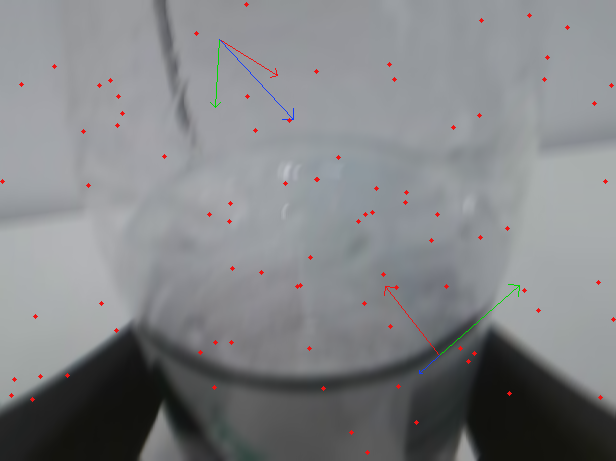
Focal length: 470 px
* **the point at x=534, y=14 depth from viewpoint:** 12.7 in.
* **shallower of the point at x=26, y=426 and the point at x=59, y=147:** The point at x=26, y=426.
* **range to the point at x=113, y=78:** 11.8 in.
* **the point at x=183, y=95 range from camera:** 12.3 in.
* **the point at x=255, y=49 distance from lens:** 12.0 in.
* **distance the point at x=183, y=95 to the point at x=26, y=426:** 10.6 in.
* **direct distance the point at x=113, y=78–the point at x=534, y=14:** 11.0 in.
